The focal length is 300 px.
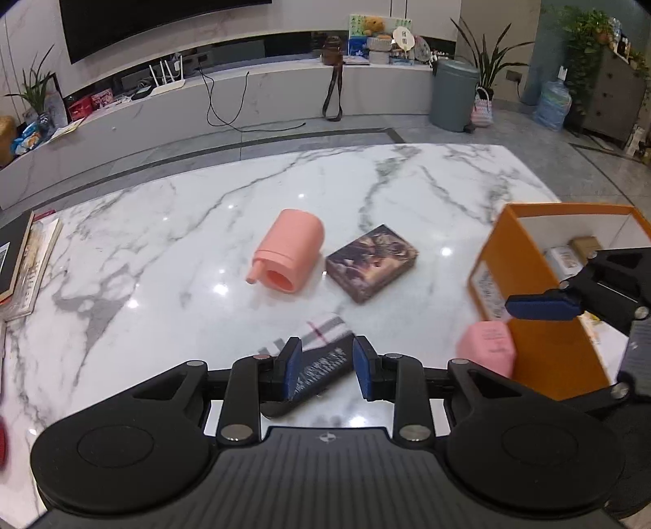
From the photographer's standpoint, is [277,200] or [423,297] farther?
[277,200]

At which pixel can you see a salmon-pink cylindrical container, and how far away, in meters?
(291, 254), 0.286 meters

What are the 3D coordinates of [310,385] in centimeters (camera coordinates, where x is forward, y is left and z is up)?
(23.6, 1.3, -9.4)

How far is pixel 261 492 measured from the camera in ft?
0.140

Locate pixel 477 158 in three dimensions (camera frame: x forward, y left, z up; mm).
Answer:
(516, -297, 221)

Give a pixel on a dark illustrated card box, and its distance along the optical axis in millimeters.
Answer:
(372, 263), 314 millimeters

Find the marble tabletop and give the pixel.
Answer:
[163,244]

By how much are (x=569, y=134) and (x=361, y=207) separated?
274.8 centimetres

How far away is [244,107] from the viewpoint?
4.635 ft

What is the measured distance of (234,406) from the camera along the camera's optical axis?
7.2 centimetres

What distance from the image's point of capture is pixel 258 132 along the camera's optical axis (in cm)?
146.3

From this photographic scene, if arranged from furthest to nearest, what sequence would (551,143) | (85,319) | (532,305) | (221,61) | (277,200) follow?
(551,143)
(221,61)
(277,200)
(85,319)
(532,305)

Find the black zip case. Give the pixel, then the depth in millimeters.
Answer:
(322, 366), 245 millimeters

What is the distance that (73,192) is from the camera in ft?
4.079

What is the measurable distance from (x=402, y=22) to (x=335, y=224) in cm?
177.7

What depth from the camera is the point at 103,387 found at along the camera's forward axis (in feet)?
0.787

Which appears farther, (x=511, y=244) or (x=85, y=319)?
(x=85, y=319)

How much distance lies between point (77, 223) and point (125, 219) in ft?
0.437

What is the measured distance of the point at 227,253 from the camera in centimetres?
35.6

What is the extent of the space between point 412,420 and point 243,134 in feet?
5.376

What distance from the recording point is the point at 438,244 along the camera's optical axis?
36.3 centimetres
